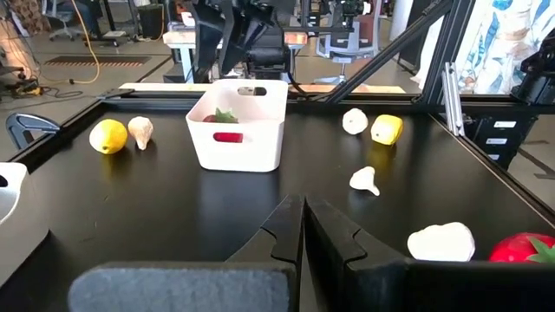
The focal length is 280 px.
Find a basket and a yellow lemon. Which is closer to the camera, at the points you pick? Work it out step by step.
Basket: at (251, 156), depth: about 40.0 cm
Yellow lemon: at (386, 130), depth: about 47.2 cm
Depths: 40.0 < 47.2
Closer: basket
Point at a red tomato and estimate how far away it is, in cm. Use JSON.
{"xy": [513, 250], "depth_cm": 23.0}
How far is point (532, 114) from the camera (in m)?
0.611
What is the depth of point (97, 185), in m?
0.389
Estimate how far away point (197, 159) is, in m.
0.445
